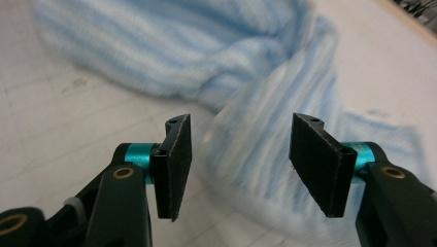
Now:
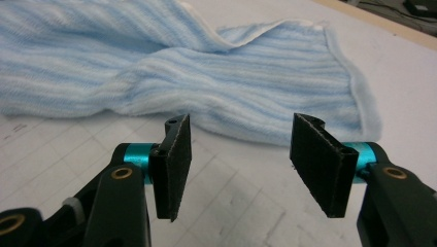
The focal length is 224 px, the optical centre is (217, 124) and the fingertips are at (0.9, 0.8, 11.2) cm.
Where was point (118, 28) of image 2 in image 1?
[216, 6]
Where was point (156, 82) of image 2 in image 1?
[234, 82]
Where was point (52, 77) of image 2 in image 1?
[135, 42]
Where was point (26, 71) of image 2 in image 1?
[111, 26]
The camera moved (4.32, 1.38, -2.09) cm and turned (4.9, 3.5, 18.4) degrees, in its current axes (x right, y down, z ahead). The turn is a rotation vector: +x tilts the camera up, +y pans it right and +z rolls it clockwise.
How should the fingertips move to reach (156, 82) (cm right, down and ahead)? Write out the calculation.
In image 1: (234, 82)
Lens distortion: small
Without the rotation = (234, 82) rotated by (-4.9, -3.5, -18.4) degrees = (209, 100)
Shift in x = 209 - 156 = 53 px
Pixels from centre = 209 - 217 = -8 px
Depth = (focal length · move right - pixels from centre · move ahead) / shift = (224 · 4.32 - (-8) · (-2.09)) / 53 = (967.68 - 16.72) / 53 = 950.96 / 53 = 17.9 cm
Right of the camera = (x - centre x) · depth / focal length = (156 - 217) · 17.9 / 224 = -4.9 cm
Down from the camera = (y - centre y) · depth / focal length = (82 - 124) · 17.9 / 224 = -3.4 cm
Offset = (right, down, depth) - fingertips = (-4.9, -3.4, 17.9) - (0.9, 0.8, 11.2) = (-5.8, -4.2, 6.7) cm
Would closing now pinch that exact spot? no
